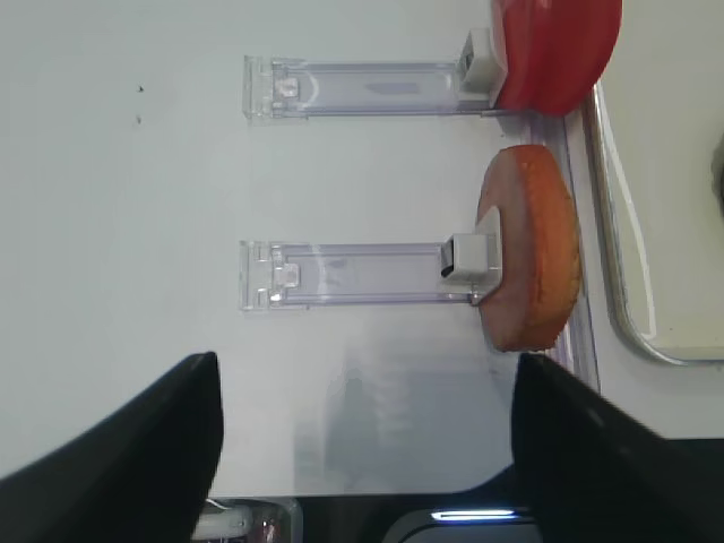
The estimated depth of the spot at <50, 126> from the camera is 32.2 cm.
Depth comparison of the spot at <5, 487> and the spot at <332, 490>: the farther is the spot at <332, 490>.
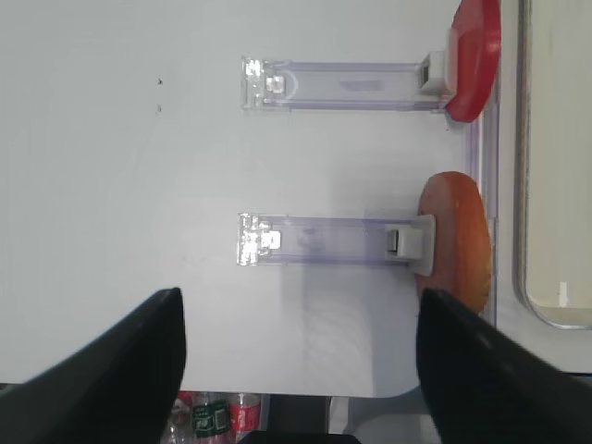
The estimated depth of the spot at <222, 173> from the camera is 33.7 cm.
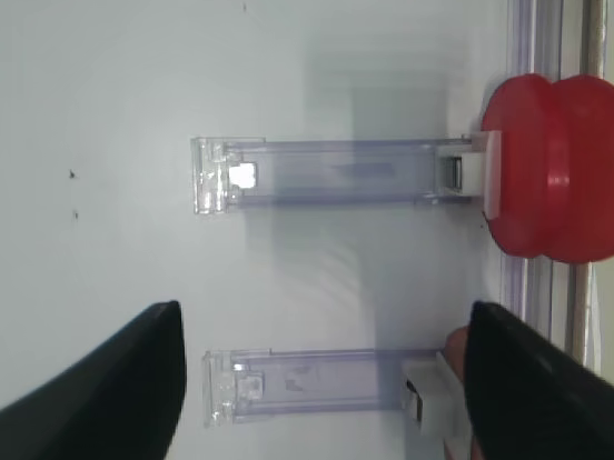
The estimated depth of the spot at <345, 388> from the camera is 30.7 cm.
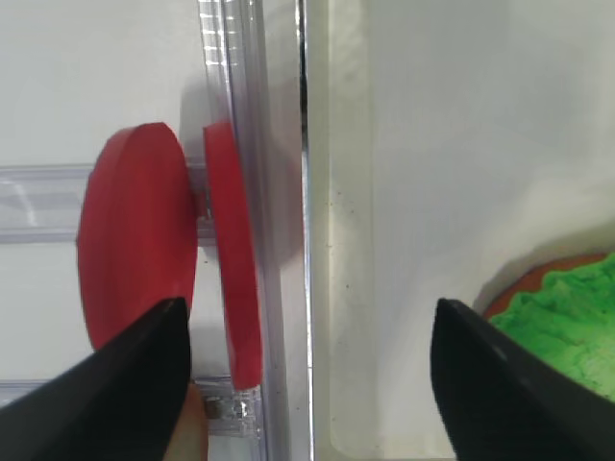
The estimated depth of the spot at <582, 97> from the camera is 17.4 cm.
